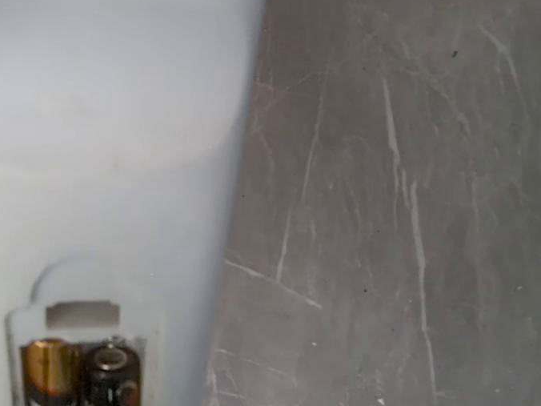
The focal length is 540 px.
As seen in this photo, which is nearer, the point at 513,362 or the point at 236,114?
the point at 236,114

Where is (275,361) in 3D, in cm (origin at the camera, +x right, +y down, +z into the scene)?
(0.0, 6.4, 24.3)

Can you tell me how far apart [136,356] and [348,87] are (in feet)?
0.58

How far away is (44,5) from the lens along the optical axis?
0.06m

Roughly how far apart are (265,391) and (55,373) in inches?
6.57

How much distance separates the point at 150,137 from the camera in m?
0.07

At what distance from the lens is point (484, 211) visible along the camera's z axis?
261mm

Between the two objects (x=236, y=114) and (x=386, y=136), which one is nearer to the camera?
(x=236, y=114)

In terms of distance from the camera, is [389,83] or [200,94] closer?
[200,94]

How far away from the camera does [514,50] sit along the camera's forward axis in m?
0.26

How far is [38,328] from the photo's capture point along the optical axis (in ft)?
0.26

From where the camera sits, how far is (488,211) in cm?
26.1

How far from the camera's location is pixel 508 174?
0.26 metres

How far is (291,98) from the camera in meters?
0.24

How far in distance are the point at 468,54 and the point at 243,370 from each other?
0.497ft

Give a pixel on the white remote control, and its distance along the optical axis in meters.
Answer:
(74, 134), 0.068 meters

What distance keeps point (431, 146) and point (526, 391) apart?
10.4 cm

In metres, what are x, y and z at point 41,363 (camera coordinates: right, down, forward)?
(-0.038, 0.025, 0.084)
